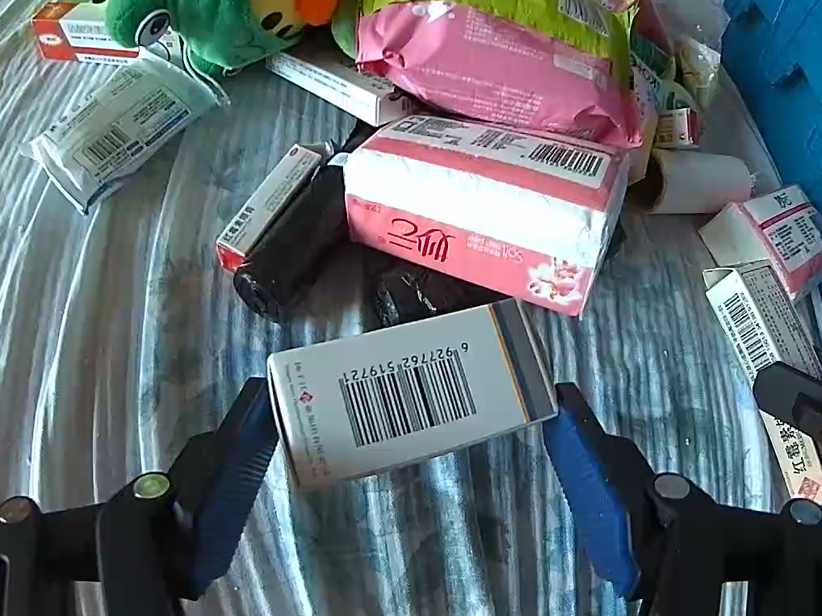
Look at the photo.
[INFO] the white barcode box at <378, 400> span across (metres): 0.029
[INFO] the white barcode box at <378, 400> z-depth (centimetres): 10.1
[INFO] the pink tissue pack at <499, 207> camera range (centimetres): 19.5
